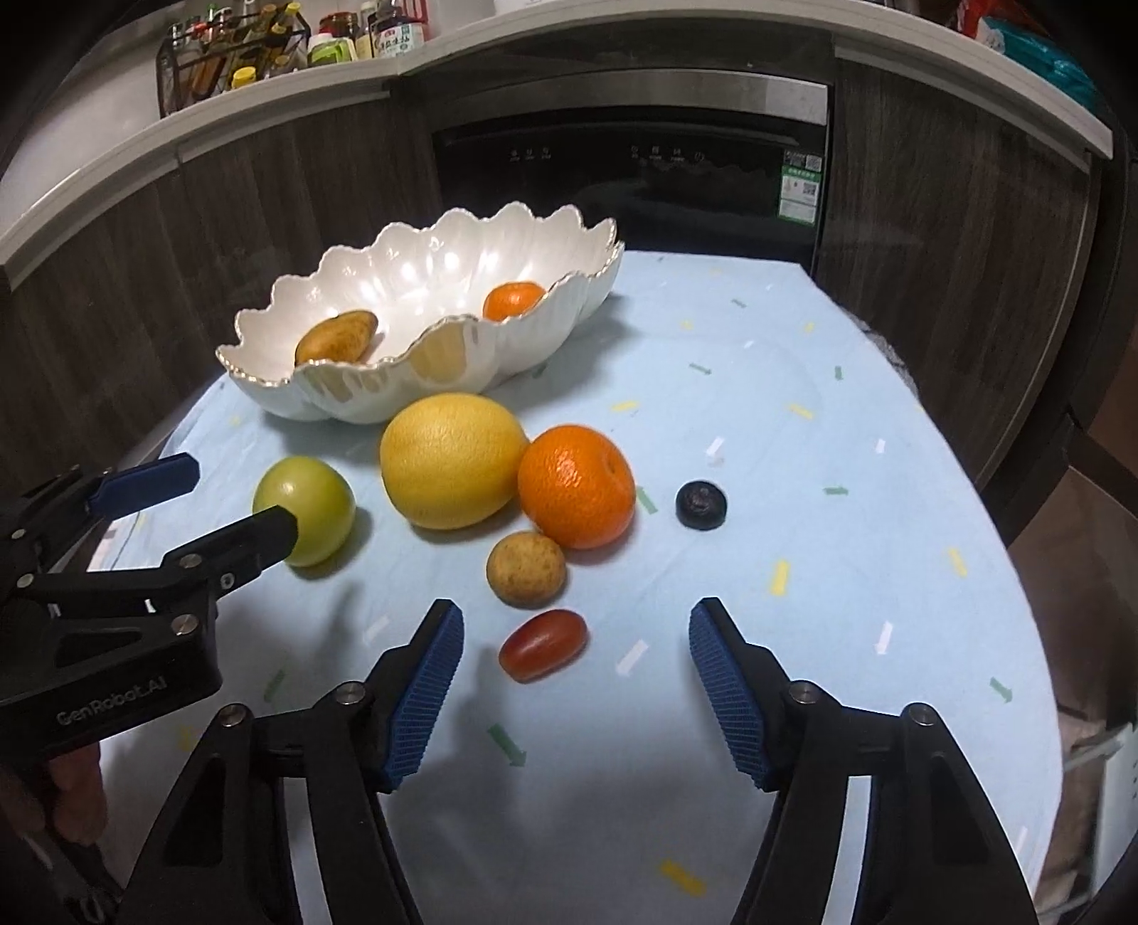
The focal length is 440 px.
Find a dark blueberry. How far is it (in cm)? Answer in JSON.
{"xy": [701, 504], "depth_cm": 16.6}
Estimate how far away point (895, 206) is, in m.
0.287
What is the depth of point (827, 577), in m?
0.146
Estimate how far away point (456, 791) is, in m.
0.106
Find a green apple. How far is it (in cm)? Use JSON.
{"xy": [306, 509], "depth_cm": 14.8}
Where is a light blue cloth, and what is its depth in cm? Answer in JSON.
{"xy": [817, 569], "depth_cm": 14.9}
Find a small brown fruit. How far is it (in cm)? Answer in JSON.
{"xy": [526, 569], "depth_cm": 14.2}
